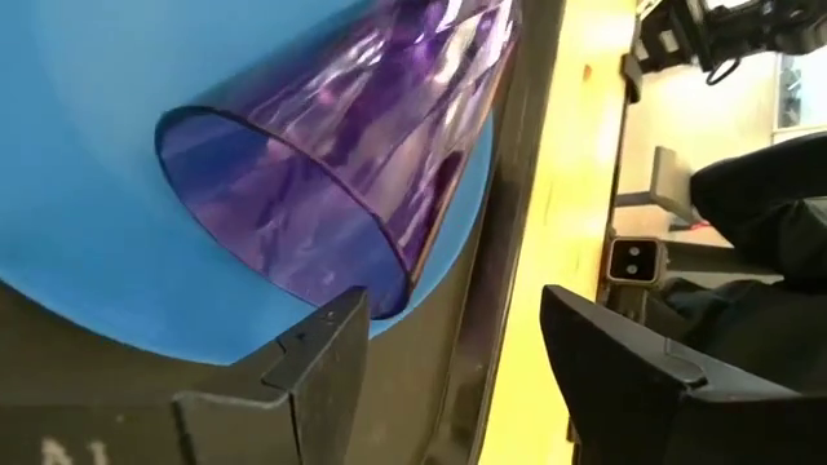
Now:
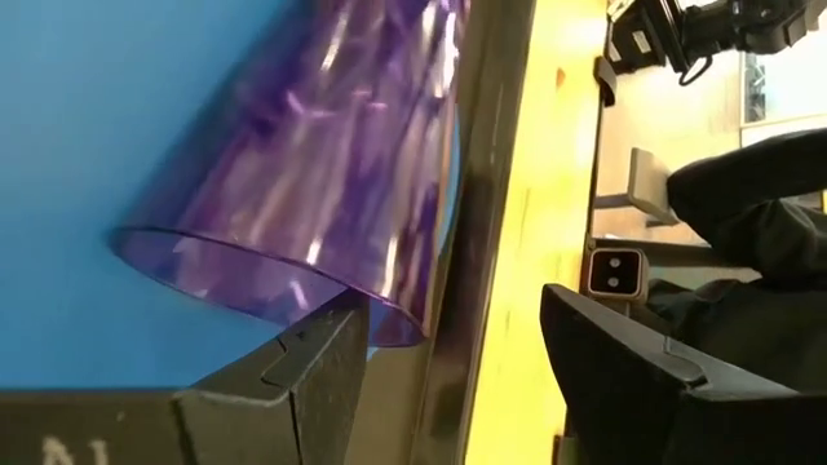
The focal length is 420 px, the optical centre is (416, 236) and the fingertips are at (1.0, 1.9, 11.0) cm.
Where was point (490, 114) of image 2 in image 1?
[517, 112]
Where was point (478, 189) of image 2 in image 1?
[504, 199]
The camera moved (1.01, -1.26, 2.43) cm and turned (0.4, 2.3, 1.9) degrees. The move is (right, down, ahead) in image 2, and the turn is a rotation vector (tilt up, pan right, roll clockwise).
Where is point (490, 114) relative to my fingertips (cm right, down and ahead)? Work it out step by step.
Same point in image 1: (517, 112)
Lens distortion: small
With the camera's turn undone = (517, 112) rotated by (-0.4, -2.3, -1.9) degrees = (495, 113)
Disparity in x = 495 − 490 = 5 px, too small to triangulate
Depth ≈ 28.2 cm
Right of the camera = (x − centre x) × depth / focal length = (490 − 416) × 28.2 / 420 = 5.0 cm
Down from the camera = (y − centre y) × depth / focal length = (114 − 236) × 28.2 / 420 = -8.2 cm
From the fingertips = (right, down, depth) − fingertips = (5.0, -8.2, 28.2) − (1.0, 1.9, 11.0) = (4.0, -10.1, 17.2) cm
Is that point where the fingertips would close? no
